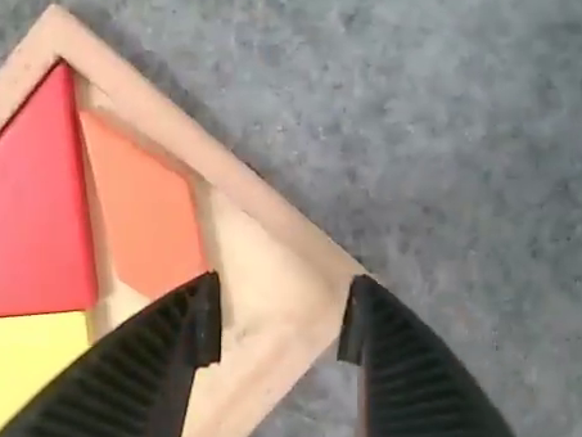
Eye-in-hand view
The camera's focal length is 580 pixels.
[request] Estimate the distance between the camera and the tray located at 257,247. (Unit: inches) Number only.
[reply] 7.1
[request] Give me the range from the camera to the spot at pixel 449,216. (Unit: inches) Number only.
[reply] 7.4
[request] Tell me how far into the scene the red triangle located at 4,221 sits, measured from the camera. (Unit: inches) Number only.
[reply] 6.3
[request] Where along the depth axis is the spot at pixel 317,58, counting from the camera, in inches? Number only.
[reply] 6.8
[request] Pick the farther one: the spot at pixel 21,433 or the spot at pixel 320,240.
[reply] spot at pixel 320,240
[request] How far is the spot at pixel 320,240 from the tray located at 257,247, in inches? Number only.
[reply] 0.8
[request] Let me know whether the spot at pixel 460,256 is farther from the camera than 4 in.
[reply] Yes.
